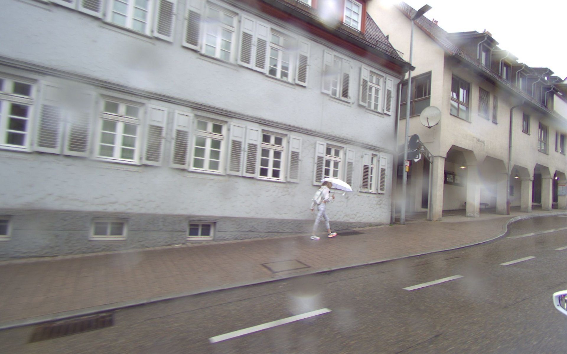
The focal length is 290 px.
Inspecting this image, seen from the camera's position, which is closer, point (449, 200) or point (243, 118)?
point (243, 118)

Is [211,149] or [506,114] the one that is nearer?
[211,149]

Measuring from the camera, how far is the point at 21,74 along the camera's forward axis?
574 centimetres

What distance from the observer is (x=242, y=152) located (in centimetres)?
805

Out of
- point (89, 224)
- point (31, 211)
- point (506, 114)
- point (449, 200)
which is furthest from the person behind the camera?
point (449, 200)

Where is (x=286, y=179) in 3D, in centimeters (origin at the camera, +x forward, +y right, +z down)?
(887, 3, 1)

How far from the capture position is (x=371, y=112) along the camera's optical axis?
10.7 metres

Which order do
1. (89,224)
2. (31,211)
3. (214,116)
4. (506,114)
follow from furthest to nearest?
(506,114), (214,116), (89,224), (31,211)

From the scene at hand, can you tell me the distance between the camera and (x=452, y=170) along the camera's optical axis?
1960 centimetres

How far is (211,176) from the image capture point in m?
7.65

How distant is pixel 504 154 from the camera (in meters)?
17.1

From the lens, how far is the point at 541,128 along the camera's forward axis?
20.8m

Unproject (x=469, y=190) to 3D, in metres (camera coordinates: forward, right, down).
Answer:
(15.18, 9.61, 0.57)

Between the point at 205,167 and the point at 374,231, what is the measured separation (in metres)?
6.64

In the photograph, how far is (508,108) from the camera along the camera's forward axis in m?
17.2

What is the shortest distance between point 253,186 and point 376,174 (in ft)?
16.9

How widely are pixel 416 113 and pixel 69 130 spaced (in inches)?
545

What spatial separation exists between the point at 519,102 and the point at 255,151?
61.7 feet

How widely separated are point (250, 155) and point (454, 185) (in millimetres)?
16955

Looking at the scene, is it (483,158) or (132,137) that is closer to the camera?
(132,137)

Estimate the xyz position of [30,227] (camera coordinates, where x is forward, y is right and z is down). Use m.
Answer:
(5.72, -5.02, 0.93)

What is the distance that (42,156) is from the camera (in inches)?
230

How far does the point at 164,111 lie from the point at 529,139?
73.3 ft
